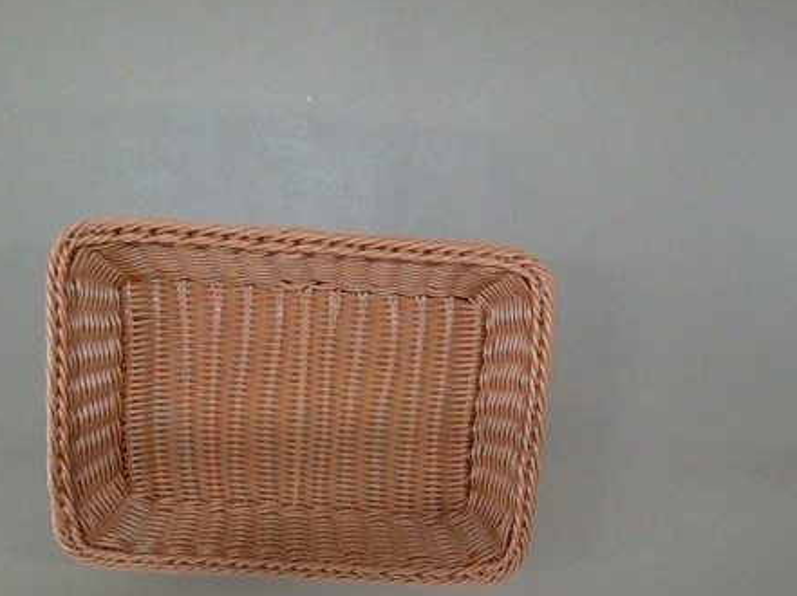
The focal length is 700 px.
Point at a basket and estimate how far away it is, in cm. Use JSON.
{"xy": [282, 401], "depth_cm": 54.0}
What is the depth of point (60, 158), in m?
0.504
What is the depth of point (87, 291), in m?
0.486
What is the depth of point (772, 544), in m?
0.573
